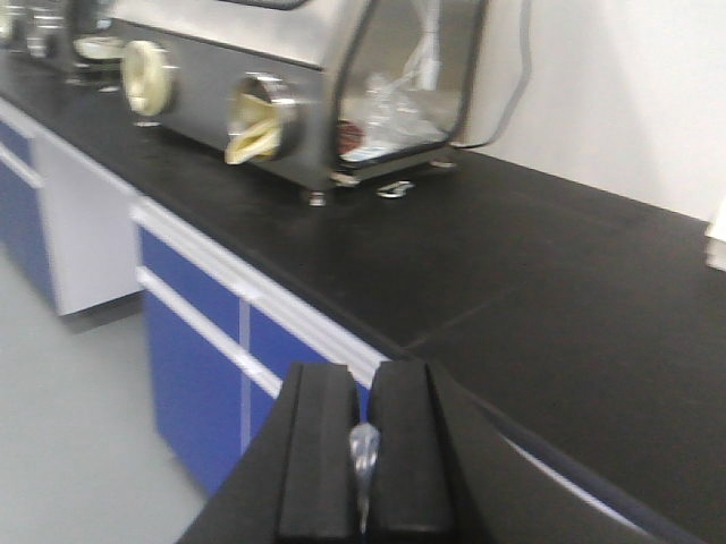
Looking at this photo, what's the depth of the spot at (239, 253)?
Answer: 787 mm.
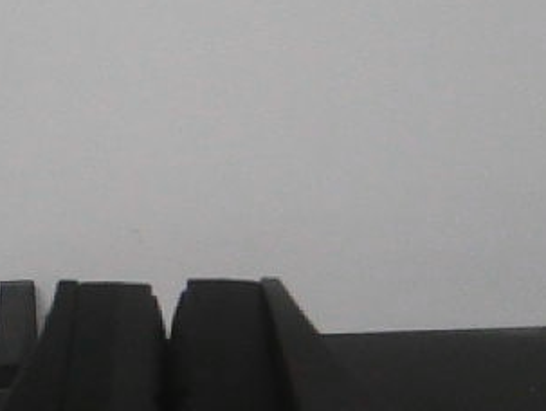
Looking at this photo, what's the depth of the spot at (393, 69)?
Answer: 860 mm.
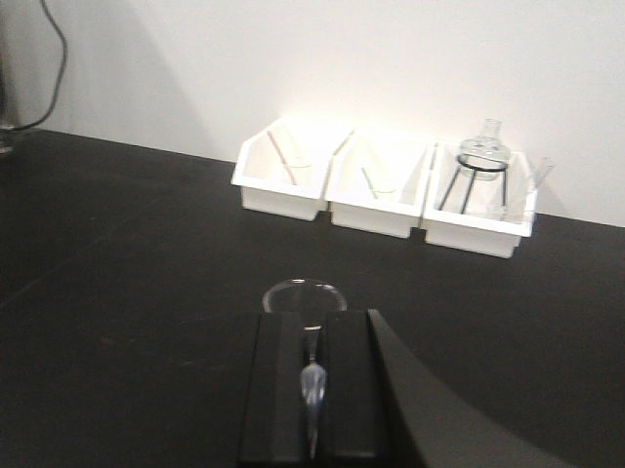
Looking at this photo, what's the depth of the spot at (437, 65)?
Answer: 847 mm.
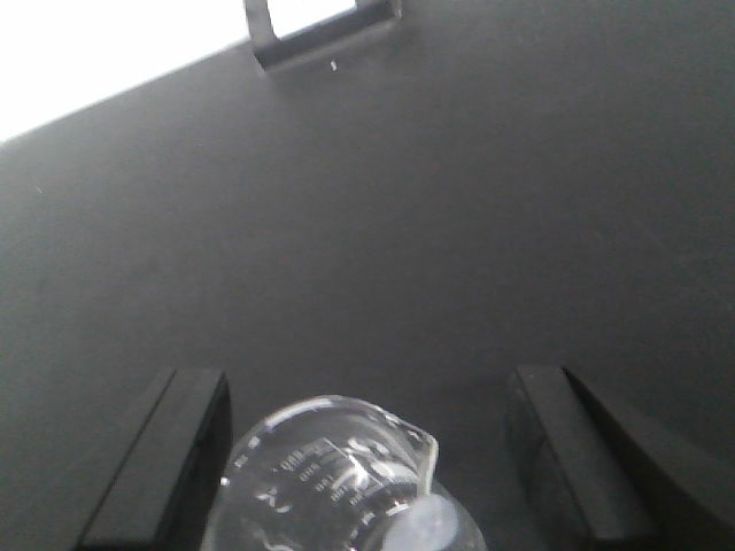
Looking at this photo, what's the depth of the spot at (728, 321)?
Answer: 245 mm.
